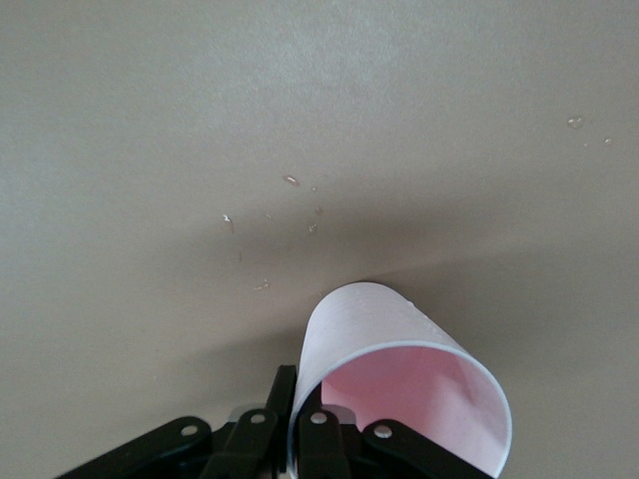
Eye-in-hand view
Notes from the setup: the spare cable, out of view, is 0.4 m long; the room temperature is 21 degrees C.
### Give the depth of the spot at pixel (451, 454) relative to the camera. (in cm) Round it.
10

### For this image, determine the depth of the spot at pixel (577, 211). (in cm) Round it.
19

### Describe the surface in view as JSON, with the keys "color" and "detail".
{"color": "grayish beige", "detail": "plain and smooth, with a few clear droplets on it"}

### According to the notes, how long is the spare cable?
0.4 m

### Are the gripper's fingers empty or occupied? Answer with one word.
Occupied

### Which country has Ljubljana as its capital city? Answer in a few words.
Slovenia

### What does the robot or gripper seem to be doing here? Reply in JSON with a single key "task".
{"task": "gripping a cup by its rim, perhaps to pick it up, pour from it or put it down"}

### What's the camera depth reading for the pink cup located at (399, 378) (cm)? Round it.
20

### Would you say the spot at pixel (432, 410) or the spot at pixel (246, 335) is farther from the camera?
spot at pixel (246, 335)

